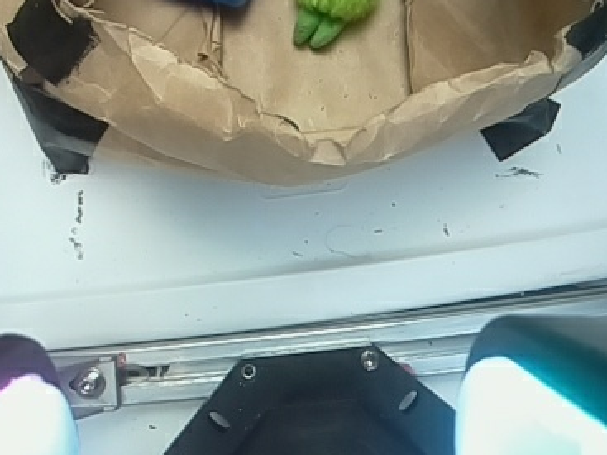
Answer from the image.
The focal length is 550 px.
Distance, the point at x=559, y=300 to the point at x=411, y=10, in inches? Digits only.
6.8
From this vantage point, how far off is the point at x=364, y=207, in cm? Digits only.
29.3
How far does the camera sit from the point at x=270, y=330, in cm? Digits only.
29.0
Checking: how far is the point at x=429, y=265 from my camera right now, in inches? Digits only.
11.5
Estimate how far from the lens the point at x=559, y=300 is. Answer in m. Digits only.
0.299
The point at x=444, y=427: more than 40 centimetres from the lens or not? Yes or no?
no
